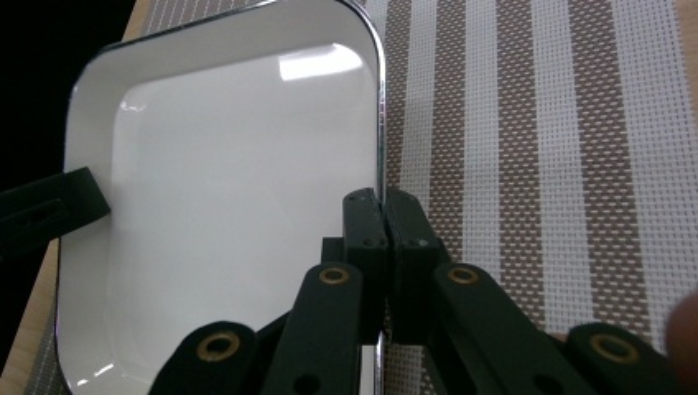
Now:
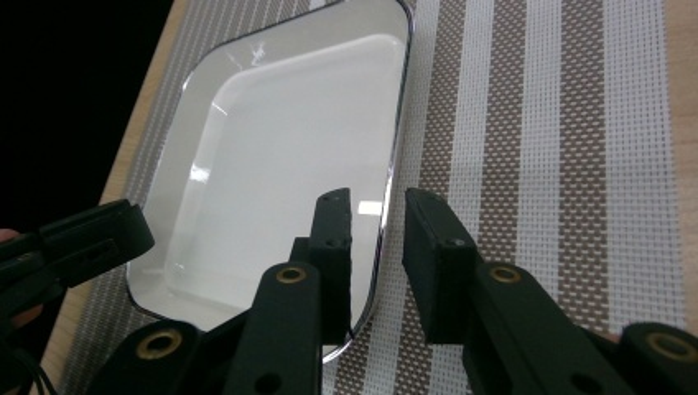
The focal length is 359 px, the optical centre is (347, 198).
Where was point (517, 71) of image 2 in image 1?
[527, 73]
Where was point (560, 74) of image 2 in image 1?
[573, 72]
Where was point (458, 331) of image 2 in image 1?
on the gripper
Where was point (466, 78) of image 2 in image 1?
[473, 80]
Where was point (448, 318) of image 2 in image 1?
on the gripper
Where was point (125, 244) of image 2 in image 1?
moved
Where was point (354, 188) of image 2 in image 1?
hidden
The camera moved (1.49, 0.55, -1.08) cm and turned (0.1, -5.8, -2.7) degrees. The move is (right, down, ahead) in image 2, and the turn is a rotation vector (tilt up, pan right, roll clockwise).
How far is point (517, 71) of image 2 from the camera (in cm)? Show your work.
Match in image 1: (527, 73)
Lens distortion: small
Without the rotation = (527, 73) rotated by (-0.1, 5.8, 2.7) degrees = (581, 76)
Parallax in x = 581 - 517 = 64 px
Pixels from centre = 581 - 347 = 234 px
Depth = (focal length * move right - pixels from centre * move ahead) / parallax = (359 * 1.49 - 234 * (-1.08)) / 64 = (534.91 - (-252.72)) / 64 = 787.63 / 64 = 12.3 cm
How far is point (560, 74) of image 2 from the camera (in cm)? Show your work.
Match in image 1: (573, 72)
Lens distortion: small
Without the rotation = (573, 72) rotated by (-0.1, 5.8, 2.7) degrees = (634, 76)
Parallax in x = 634 - 560 = 74 px
Pixels from centre = 634 - 347 = 287 px
Depth = (focal length * move right - pixels from centre * move ahead) / parallax = (359 * 1.49 - 287 * (-1.08)) / 74 = (534.91 - (-309.96)) / 74 = 844.87 / 74 = 11.4 cm
